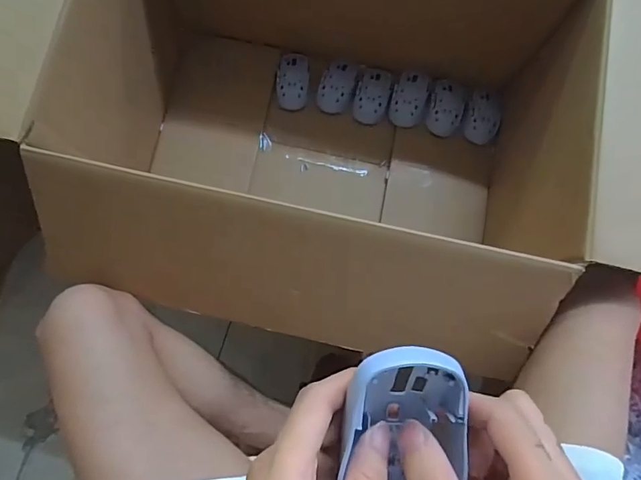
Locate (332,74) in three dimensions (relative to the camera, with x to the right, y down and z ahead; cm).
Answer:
(2.2, -28.8, 79.0)

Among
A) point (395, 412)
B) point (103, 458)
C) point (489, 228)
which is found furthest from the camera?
point (489, 228)

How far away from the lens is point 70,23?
0.495m

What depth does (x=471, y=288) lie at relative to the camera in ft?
1.594

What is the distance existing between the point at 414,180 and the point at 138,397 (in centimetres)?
52.9

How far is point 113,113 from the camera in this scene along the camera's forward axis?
0.600m

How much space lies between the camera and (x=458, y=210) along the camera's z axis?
0.760m

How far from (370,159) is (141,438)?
538 millimetres

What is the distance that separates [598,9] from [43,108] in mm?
627

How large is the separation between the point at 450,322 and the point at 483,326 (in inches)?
1.46

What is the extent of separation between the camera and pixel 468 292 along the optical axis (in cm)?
48.7

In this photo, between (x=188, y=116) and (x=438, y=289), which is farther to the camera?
(x=188, y=116)

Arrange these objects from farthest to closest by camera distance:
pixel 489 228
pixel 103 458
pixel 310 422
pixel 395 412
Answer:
pixel 489 228
pixel 103 458
pixel 395 412
pixel 310 422

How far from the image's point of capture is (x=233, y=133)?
31.03 inches

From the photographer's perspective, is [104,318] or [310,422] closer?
[310,422]

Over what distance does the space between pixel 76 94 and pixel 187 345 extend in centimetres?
32.5

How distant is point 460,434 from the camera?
8.73 inches

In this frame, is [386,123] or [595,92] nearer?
[595,92]

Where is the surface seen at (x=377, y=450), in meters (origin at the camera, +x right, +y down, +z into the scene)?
(0.028, 0.104, 0.225)

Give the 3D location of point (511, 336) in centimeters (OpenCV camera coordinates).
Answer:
(21.4, 10.8, 50.7)

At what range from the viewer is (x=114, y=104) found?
0.597 meters

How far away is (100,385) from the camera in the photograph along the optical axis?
1.502 ft

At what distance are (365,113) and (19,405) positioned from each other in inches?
34.49
